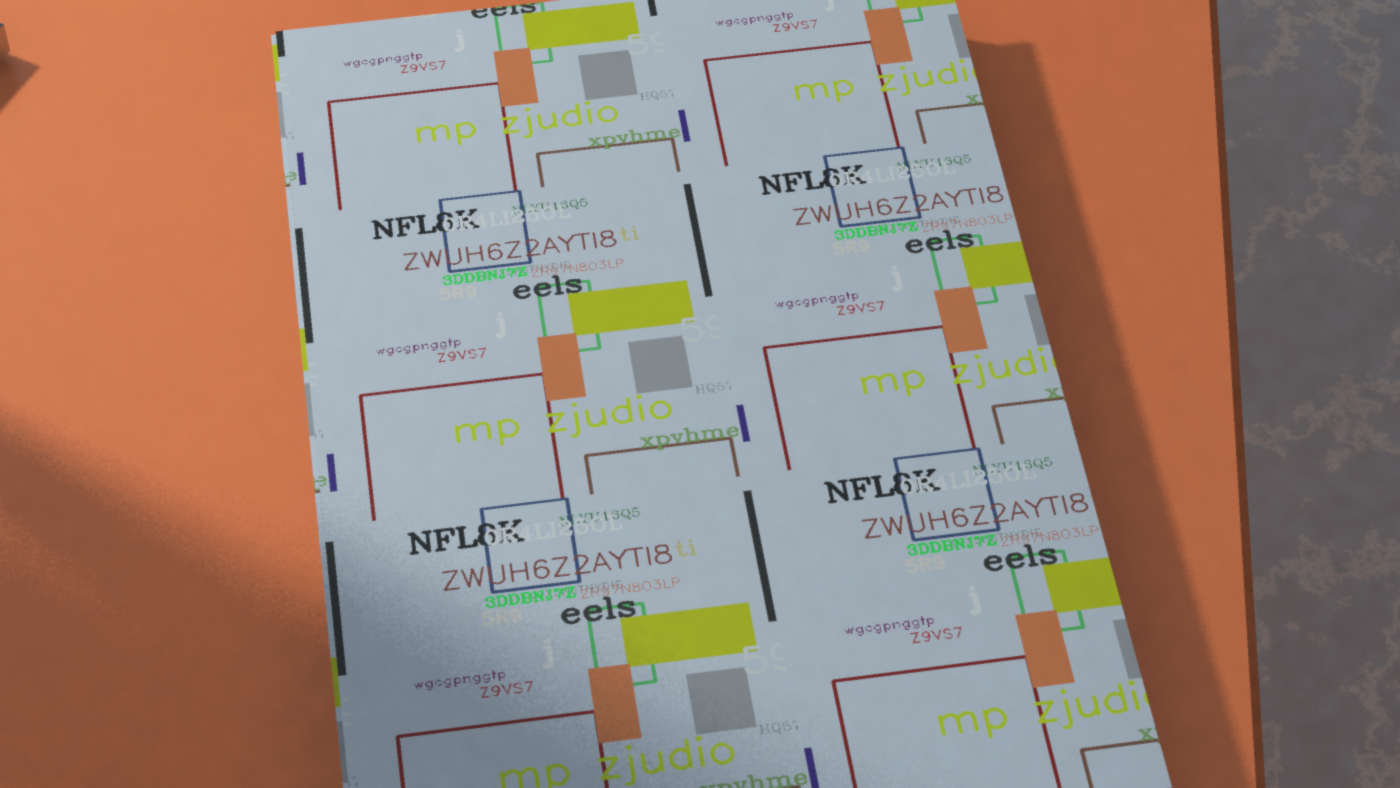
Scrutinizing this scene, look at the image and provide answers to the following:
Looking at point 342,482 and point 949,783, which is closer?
point 949,783

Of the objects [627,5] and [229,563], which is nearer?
[229,563]

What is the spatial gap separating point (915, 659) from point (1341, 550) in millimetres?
834

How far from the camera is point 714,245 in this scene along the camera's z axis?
654 millimetres

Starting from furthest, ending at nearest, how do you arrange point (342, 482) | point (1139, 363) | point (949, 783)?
point (1139, 363) → point (342, 482) → point (949, 783)

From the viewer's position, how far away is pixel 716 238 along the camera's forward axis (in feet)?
2.149

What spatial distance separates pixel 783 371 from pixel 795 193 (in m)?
0.045

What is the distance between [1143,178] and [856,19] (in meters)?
0.067

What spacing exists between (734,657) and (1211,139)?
174 millimetres

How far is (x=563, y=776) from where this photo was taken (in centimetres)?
57.9

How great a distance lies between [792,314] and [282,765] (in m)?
0.129

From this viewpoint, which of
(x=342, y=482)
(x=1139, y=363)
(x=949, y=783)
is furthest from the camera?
(x=1139, y=363)

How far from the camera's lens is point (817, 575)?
60.5 centimetres

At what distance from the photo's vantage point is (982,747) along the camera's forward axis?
22.90 inches

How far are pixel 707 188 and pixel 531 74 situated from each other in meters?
0.047

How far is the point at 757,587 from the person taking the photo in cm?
60.3

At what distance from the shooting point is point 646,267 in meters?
0.650

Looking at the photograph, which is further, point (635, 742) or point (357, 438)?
point (357, 438)

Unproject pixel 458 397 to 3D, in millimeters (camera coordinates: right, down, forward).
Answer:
(-45, 1, 631)

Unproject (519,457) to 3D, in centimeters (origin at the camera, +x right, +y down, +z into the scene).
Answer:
(-3.3, 1.2, 62.2)

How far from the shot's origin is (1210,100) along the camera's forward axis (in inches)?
27.72

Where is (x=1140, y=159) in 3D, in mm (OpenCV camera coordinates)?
(90, -48, 694)

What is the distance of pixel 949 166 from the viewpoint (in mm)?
666
